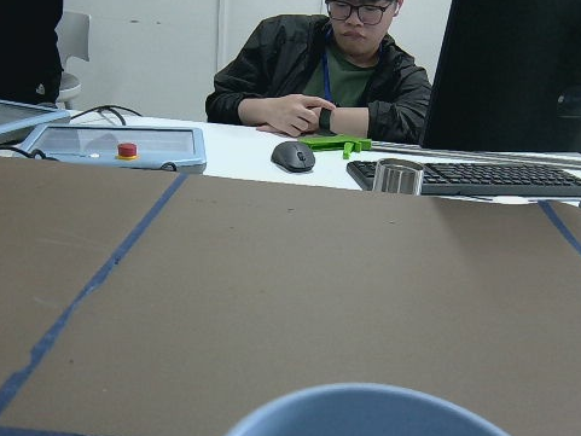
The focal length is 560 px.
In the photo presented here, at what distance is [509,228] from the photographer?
55.0 cm

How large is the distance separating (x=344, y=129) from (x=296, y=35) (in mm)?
331

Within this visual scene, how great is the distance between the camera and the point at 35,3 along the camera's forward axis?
1.554 metres

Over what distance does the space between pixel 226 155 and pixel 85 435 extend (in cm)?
83.8

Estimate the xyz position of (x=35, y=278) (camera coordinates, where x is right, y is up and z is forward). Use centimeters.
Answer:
(-17.8, -4.2, 39.5)

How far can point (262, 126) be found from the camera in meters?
1.288

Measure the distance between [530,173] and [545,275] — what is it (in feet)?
2.137

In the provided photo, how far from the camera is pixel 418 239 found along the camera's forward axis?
20.02 inches

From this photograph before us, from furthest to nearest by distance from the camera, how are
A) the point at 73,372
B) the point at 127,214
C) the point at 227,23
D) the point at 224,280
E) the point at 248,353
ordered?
1. the point at 227,23
2. the point at 127,214
3. the point at 224,280
4. the point at 248,353
5. the point at 73,372

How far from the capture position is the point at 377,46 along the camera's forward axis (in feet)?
4.472

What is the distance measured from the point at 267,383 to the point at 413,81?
1.140 metres

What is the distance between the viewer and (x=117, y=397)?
0.943ft

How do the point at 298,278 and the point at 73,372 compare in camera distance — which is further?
the point at 298,278

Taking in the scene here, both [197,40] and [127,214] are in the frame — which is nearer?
[127,214]

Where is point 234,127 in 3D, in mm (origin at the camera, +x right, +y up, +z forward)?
(-125, 204, 1277)

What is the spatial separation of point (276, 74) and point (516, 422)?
1205mm

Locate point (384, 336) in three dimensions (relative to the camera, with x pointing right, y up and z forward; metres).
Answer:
(0.061, -0.077, 0.357)

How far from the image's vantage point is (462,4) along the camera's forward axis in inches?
24.10

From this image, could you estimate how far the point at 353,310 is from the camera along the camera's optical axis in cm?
38.5

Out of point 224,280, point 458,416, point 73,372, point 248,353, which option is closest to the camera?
point 458,416

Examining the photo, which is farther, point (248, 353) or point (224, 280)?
point (224, 280)

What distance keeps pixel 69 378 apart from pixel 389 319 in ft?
0.664

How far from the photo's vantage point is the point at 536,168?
1076 millimetres
